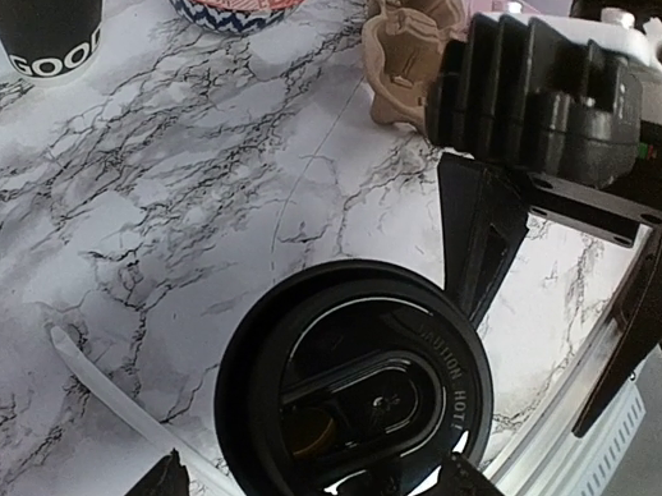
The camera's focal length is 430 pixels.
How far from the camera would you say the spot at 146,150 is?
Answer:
24.1 centimeters
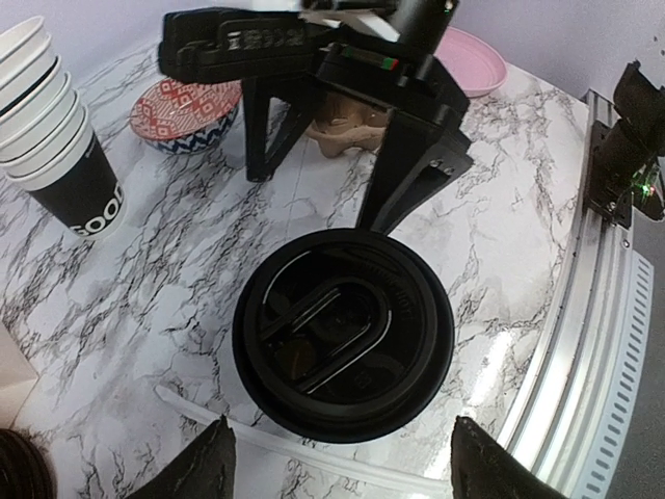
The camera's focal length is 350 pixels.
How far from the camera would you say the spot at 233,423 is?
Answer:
21.5 centimeters
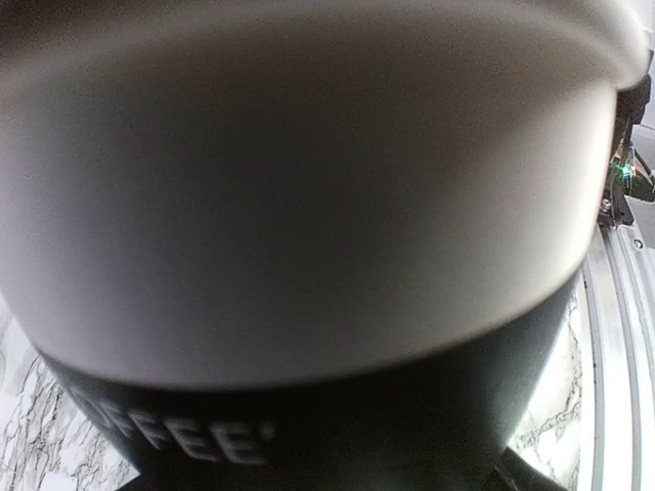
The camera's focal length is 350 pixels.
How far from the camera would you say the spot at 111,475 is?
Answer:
13.5 centimeters
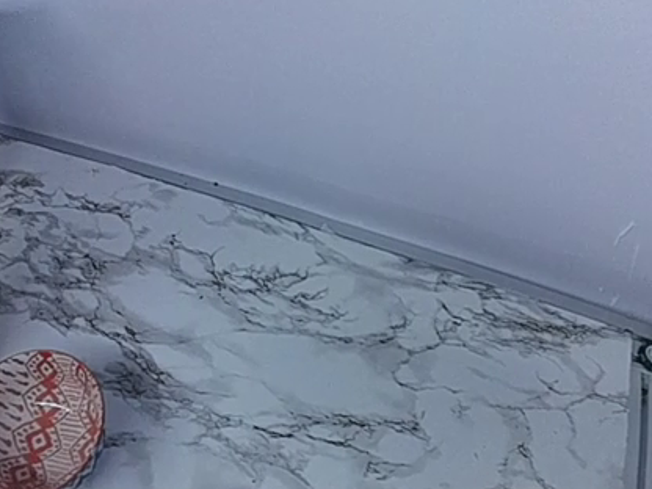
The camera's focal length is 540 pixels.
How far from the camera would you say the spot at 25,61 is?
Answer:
61.1 centimeters
